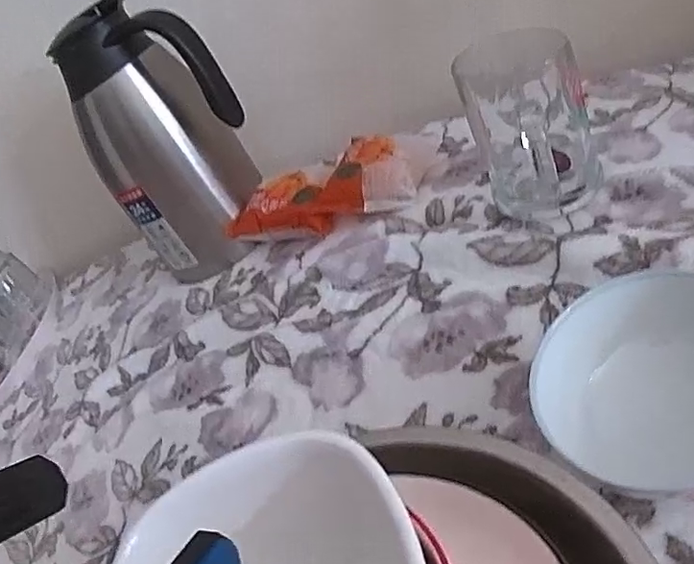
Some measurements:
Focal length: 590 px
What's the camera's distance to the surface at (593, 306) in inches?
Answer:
10.1
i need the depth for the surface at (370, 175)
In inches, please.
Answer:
18.2
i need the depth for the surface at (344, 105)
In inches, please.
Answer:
23.4
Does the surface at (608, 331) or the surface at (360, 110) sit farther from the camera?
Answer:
surface at (360, 110)
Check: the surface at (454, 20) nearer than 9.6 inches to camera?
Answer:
No
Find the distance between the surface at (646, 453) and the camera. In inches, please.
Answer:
8.8
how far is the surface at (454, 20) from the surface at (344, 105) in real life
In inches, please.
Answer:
5.5
